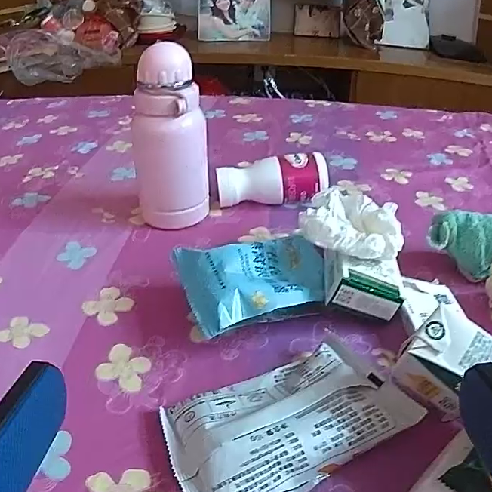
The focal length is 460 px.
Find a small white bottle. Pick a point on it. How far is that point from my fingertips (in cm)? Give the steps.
Where the fingertips would meet: pixel (258, 354), depth: about 13.1 cm
Small white bottle: pixel (272, 179), depth: about 44.8 cm
Ahead = object depth - fingertip depth = 44.8 - 13.1 = 31.7 cm
Right of the fingertips: about 1.3 cm
Down from the fingertips: about -8.7 cm
Total distance = sqrt(ahead^2 + right^2 + down^2) = sqrt(31.7^2 + 1.3^2 + (-8.7)^2) = 32.9 cm
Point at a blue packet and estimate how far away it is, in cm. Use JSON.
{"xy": [250, 278], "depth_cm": 31.0}
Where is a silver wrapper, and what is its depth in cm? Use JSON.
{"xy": [284, 429], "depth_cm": 22.6}
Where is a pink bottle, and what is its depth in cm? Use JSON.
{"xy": [170, 146], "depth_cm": 38.7}
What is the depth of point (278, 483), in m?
0.211
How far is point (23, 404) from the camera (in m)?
0.086
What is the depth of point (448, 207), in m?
0.482
